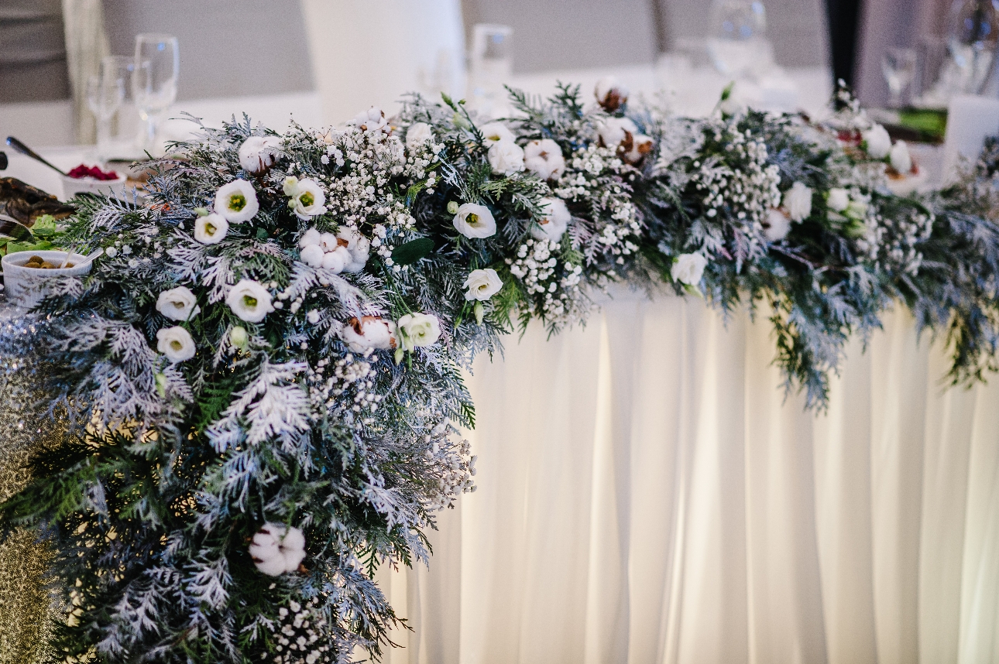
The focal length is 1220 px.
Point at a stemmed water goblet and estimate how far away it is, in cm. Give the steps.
Location: (154, 80)
Edge pixels: (150, 150), (157, 34)
Size in the image = √((157 − 150)² + (150 − 34)²) = 116 px
Actual size ≈ 18.6 cm
Distance = focal length × actual size / size in the image = 1220 × 18.6 / 116 = 195.6 cm
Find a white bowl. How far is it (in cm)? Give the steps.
Location: (93, 186)
Edge pixels: (63, 186), (124, 186)
Size in the image = 124 − 63 = 61 px
Actual size ≈ 8.7 cm
Distance = focal length × actual size / size in the image = 1220 × 8.7 / 61 = 174.0 cm
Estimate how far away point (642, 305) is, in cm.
179.0
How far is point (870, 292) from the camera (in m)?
1.835
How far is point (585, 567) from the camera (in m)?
1.813
